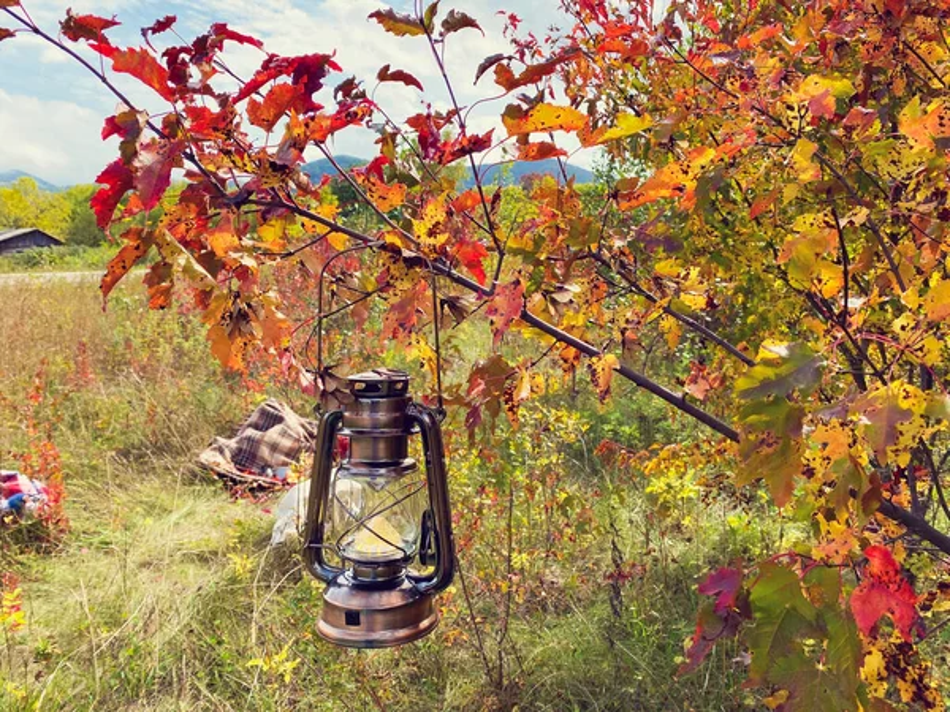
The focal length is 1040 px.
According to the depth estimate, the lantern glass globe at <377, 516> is 101.7 centimetres from the camera.
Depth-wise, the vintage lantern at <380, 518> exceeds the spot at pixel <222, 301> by 21.0 centimetres.
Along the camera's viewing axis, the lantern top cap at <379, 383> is 89.7 centimetres out.
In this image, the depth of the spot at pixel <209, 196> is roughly 83.6 centimetres.
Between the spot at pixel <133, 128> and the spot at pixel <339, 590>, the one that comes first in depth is the spot at pixel <133, 128>.
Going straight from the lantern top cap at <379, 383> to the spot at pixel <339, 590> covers 20.0 centimetres.
